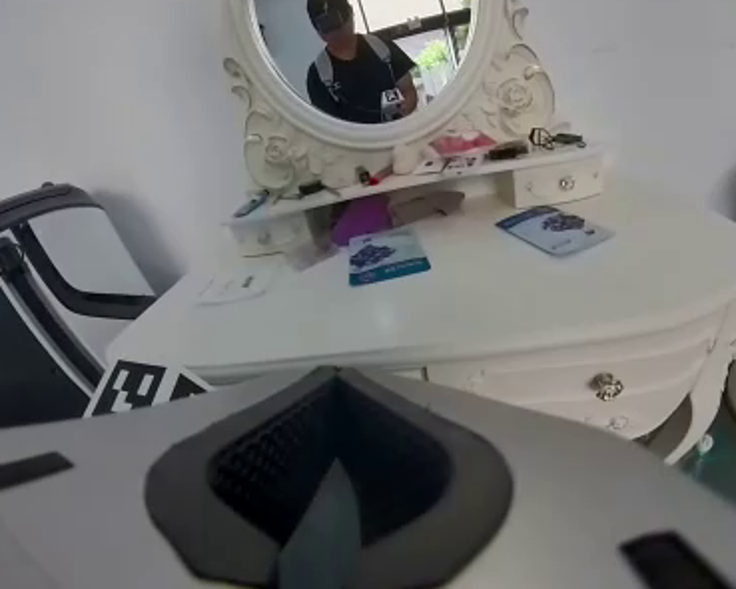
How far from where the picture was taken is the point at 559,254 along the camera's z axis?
1.189ft

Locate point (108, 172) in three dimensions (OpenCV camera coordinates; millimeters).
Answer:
(-715, -302, 609)

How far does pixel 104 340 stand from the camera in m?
0.504

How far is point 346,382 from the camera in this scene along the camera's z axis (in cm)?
10.6

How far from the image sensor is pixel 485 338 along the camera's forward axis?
0.972 feet

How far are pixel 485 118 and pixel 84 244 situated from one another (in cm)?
88.1

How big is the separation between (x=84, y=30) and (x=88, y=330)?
0.754 metres

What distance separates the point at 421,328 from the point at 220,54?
650 mm

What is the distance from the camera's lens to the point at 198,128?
1.794 ft

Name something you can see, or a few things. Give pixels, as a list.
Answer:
- oval mirror (362, 14)

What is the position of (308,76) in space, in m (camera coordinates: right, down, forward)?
(-0.114, -0.429, 0.491)

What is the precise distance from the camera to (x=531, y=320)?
11.68 inches

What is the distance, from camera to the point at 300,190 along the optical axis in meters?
0.562

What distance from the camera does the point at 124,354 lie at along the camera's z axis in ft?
1.271

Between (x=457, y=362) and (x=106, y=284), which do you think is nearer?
(x=457, y=362)

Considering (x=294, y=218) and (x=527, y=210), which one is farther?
(x=294, y=218)

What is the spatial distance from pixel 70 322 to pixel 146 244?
0.370 metres
